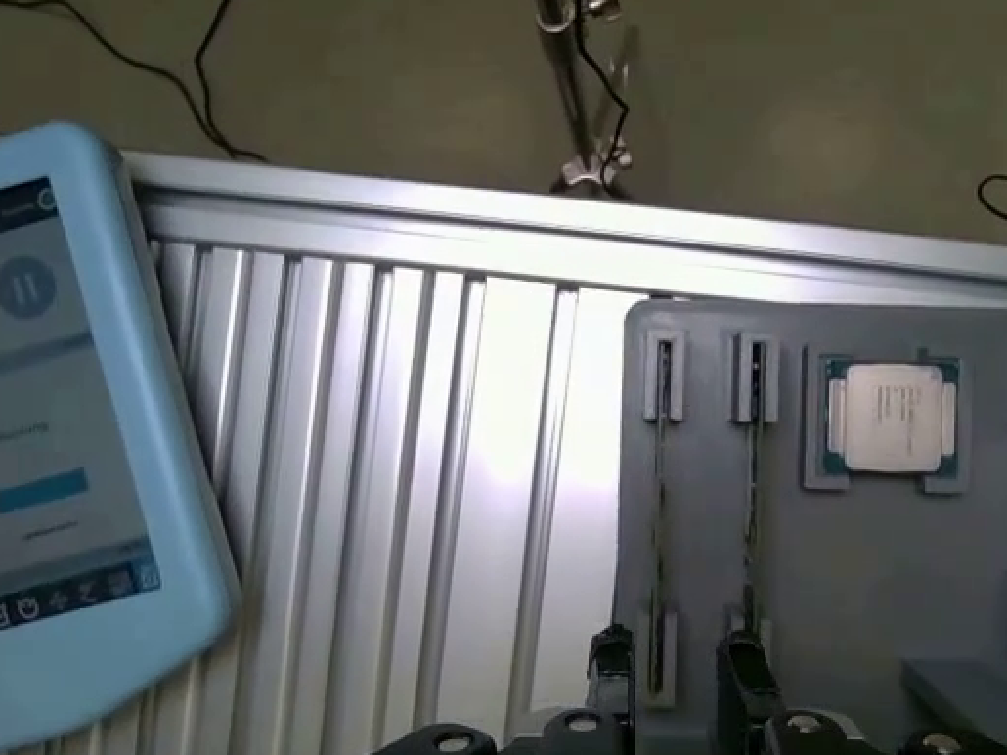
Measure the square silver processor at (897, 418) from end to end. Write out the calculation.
Real size ≈ 4.9 cm
Edges: (830, 418), (955, 418)
Apparent size = 955 - 830 = 125 px
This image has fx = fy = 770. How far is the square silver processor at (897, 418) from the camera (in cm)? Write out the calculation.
Depth = focal length × real size / apparent size = 770 × 4.9 / 125 = 30.2 cm
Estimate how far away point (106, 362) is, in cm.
28.9
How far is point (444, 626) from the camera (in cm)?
32.5
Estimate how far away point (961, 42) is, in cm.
118.3
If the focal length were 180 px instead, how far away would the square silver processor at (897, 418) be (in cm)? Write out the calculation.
Depth = focal length × real size / apparent size = 180 × 4.9 / 125 = 7.1 cm
